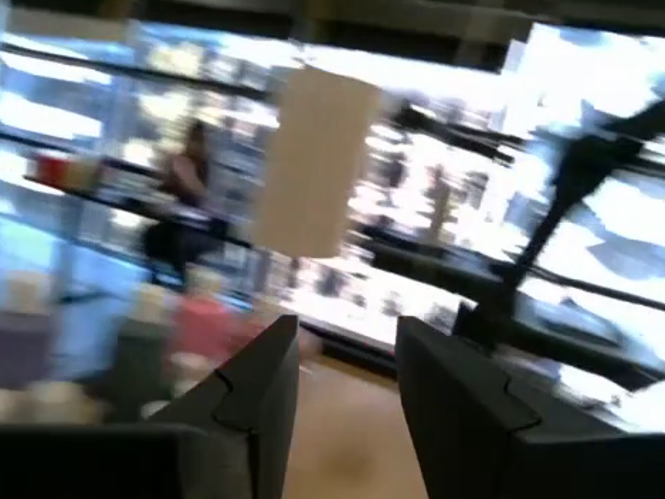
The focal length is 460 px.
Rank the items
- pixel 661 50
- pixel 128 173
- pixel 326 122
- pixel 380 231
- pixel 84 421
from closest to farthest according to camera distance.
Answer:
pixel 84 421
pixel 326 122
pixel 380 231
pixel 661 50
pixel 128 173

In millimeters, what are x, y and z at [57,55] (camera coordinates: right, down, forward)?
(-2522, -1776, 4042)

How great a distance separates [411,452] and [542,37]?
323.8 cm

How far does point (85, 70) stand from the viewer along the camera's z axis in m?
3.98

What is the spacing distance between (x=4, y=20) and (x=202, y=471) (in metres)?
5.58

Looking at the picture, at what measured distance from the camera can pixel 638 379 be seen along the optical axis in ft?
3.22

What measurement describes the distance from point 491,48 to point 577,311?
2412 mm

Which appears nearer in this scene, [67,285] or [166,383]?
[166,383]

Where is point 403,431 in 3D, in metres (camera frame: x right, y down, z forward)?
(0.087, 0.227, 0.573)

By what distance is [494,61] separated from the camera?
10.443 feet

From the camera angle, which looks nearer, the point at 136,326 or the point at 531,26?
the point at 136,326

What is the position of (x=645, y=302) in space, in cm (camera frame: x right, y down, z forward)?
(200.8, 34.3, 305.1)

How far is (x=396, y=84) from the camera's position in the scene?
131.93 inches

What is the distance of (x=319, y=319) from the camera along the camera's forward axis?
0.88 metres

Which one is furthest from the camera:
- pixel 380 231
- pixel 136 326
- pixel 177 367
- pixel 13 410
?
pixel 380 231

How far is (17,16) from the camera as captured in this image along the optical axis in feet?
13.47

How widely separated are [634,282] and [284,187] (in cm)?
316.5

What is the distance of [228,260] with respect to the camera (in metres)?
3.00

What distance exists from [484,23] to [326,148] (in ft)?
10.10

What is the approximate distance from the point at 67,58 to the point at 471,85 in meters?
3.51

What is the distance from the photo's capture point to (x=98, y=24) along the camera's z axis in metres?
3.93

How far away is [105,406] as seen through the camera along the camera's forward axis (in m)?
0.31

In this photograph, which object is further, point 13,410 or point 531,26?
point 531,26
